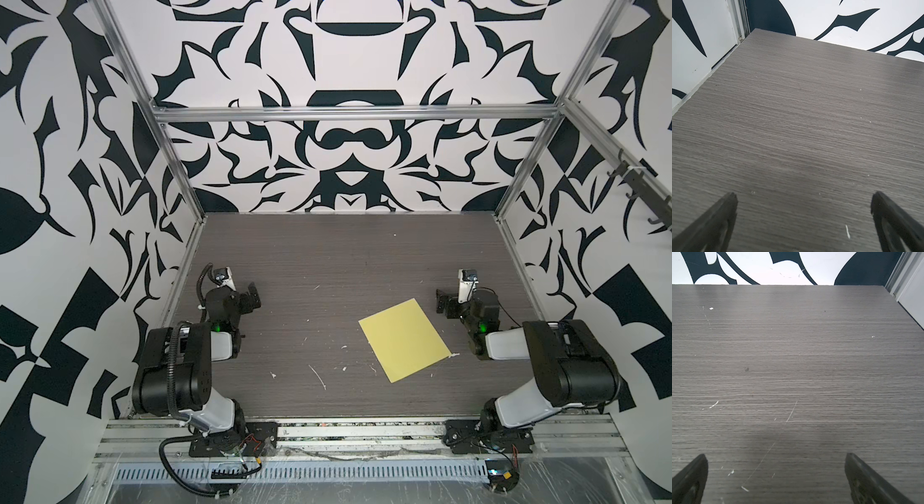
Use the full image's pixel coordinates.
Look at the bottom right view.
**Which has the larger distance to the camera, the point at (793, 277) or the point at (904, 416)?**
the point at (793, 277)

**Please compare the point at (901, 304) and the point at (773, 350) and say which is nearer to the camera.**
the point at (773, 350)

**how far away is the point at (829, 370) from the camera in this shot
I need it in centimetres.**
20.6cm

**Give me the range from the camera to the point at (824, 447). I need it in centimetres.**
14.6cm

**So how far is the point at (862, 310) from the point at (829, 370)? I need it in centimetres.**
18.8cm

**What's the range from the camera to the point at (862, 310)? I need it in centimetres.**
31.7cm

